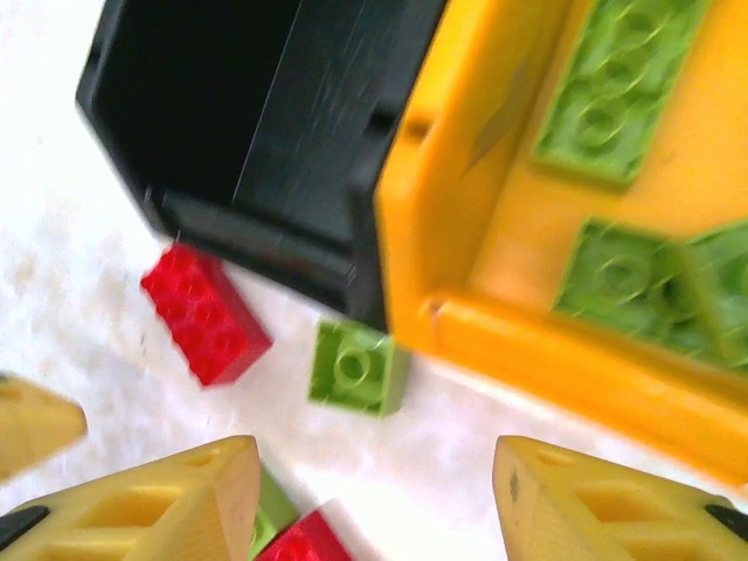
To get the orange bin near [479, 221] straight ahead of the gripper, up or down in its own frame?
up
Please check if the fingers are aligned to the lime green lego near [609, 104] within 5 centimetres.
no
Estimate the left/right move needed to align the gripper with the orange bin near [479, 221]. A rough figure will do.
right 4 centimetres
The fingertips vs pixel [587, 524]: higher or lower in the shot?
higher
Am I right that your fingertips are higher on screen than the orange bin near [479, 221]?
no
